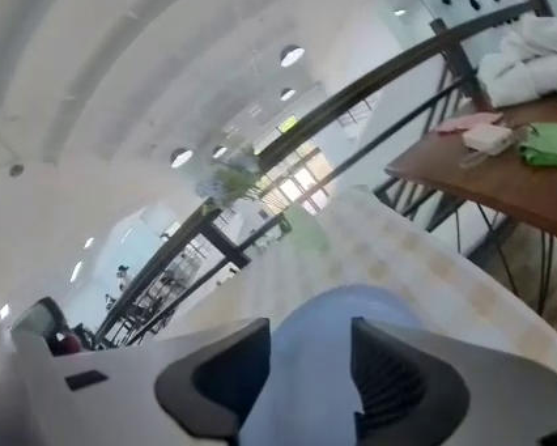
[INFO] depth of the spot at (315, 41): 390.7 centimetres
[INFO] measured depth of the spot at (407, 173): 46.3 centimetres
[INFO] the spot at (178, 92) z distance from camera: 381.3 centimetres
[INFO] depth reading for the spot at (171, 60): 297.1 centimetres
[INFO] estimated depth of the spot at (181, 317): 81.6 centimetres
